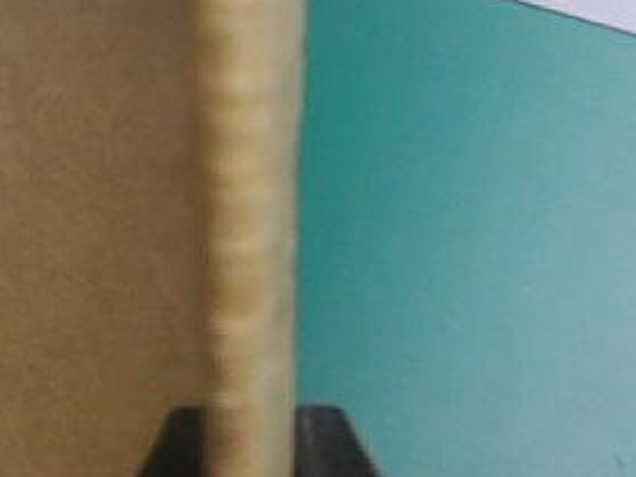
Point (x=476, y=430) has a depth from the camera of 48.3 cm.
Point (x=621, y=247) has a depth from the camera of 51.8 cm.
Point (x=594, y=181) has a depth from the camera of 53.6 cm.
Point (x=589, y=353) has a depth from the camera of 49.4 cm.
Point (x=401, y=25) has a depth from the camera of 60.0 cm.
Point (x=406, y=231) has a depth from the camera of 53.6 cm.
